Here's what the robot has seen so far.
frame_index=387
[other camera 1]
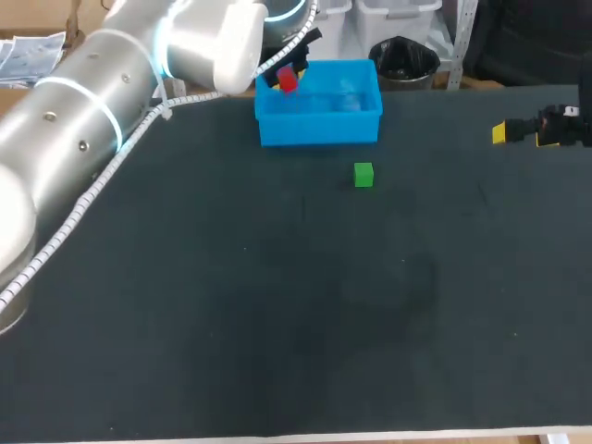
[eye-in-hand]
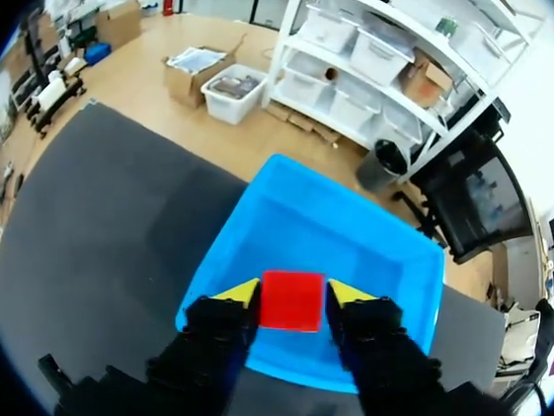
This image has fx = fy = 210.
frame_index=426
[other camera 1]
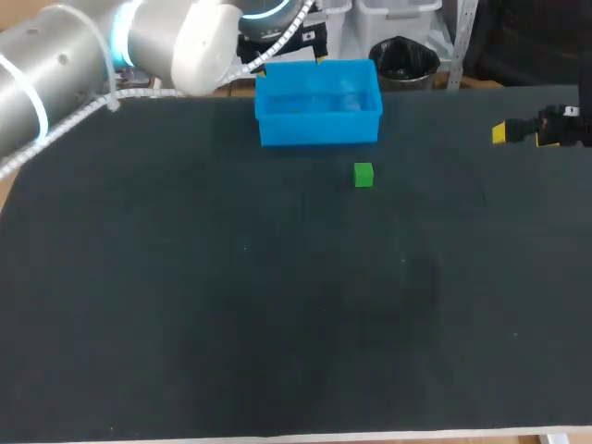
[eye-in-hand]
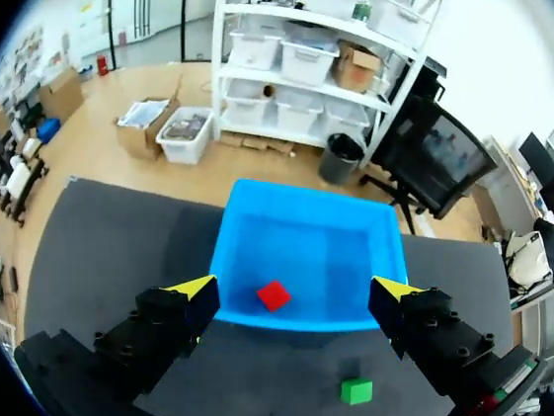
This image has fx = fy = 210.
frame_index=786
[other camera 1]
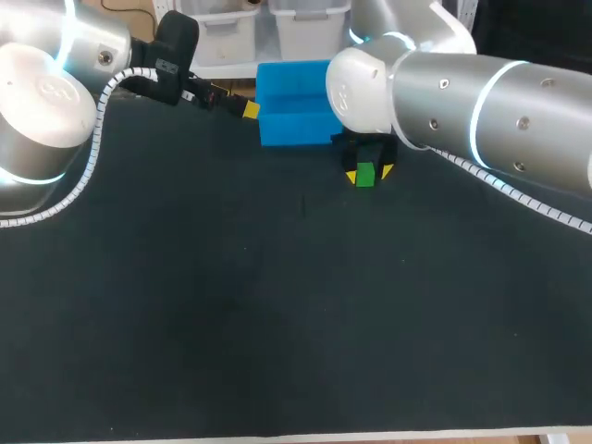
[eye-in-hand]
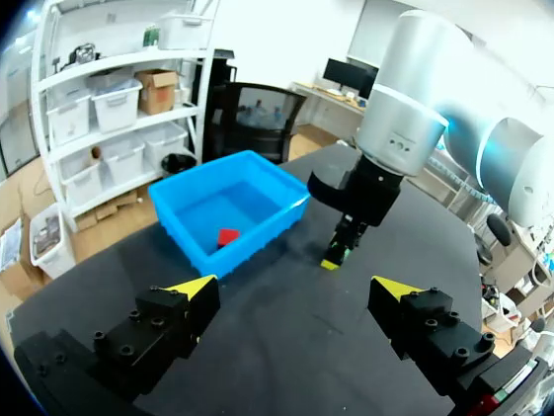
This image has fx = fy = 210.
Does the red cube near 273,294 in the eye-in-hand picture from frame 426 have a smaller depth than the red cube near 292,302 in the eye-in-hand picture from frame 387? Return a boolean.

false

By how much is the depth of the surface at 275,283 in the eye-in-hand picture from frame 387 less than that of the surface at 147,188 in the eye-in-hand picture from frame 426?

1.082 m

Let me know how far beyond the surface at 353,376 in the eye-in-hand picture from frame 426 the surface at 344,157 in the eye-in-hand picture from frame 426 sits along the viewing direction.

1.110 m

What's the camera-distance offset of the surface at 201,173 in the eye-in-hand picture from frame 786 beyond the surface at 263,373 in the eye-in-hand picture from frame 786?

0.160 m

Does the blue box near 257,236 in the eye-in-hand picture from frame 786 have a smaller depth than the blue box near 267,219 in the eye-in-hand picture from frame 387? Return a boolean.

false

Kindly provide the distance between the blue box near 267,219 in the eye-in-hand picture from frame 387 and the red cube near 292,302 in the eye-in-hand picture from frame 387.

0.131 m

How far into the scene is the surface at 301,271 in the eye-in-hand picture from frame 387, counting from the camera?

0.217 m

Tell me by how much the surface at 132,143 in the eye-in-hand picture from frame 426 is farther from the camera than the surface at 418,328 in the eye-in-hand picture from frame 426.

1.115 m

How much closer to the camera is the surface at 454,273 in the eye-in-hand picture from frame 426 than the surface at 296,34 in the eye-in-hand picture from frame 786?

1.646 m

